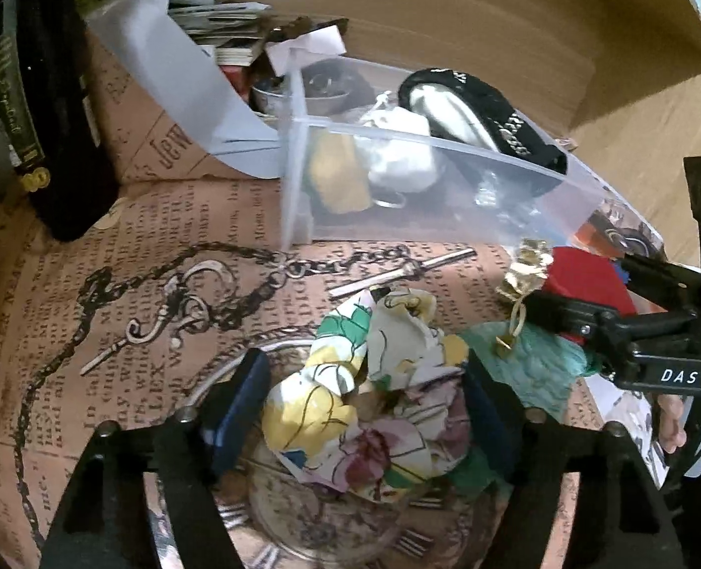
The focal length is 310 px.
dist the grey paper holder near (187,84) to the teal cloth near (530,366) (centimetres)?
27.9 cm
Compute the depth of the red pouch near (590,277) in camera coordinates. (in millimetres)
About 141 mm.
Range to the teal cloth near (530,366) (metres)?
I'd say 0.116 m.
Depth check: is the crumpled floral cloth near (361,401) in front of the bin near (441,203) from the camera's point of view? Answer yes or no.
Yes.
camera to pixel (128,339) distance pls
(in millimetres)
I'd say 116 mm.
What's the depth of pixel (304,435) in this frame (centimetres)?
Looks like 9.4 cm.
